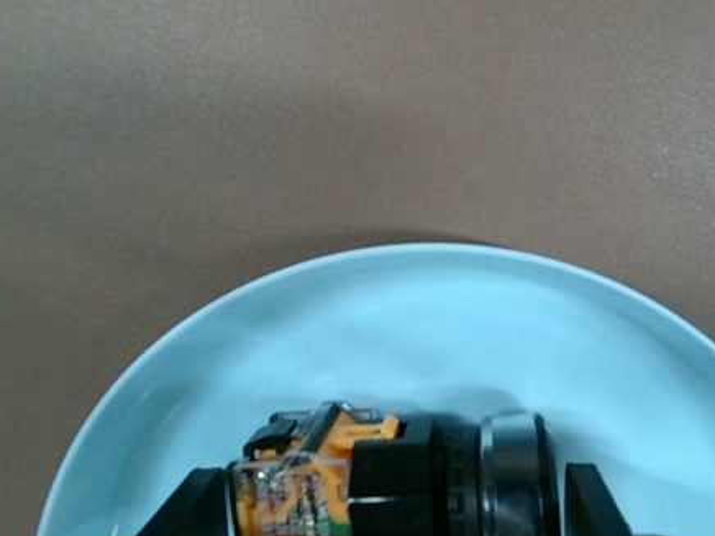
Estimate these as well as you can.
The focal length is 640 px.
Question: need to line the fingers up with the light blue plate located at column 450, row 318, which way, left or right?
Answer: Right, no doubt.

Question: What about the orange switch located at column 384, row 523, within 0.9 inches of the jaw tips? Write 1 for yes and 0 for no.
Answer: 0

